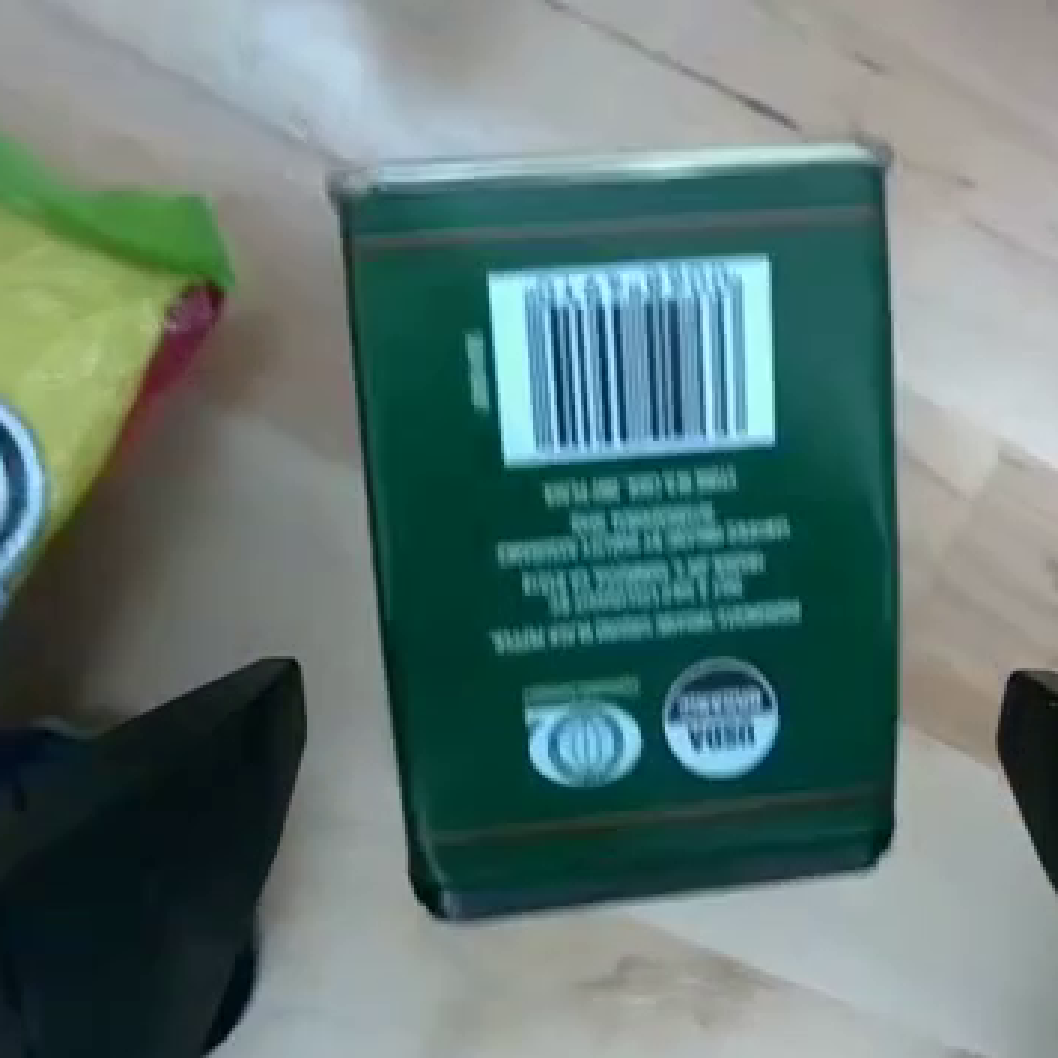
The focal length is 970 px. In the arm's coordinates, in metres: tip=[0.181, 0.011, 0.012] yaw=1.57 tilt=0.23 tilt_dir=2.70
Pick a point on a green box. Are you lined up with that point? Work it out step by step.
Green box: pixel (627, 523)
Where the gripper would land: (663, 703)
Error right in the image ≈ -0.005 m
Error up in the image ≈ 0.021 m
Image right, in the arm's axes = (cos(yaw), sin(yaw)) = (cos(1.57), sin(1.57)) = (0.001, 1.000)
Image up, in the arm's axes = (-sin(yaw), cos(yaw)) = (-1.000, 0.001)
Move = error right × image right + error up × image up = -0.005 × (0.001, 1.000) + 0.021 × (-1.000, 0.001) = (-0.021, -0.005) m
New position = tip + move = (0.181, 0.011) + (-0.021, -0.005) = (0.160, 0.006) m
Length of the move = √((-0.021)² + (-0.005)²) = 0.022 m
Lined up (within 0.02 m)? 0.022 ≥ 0.02, so no
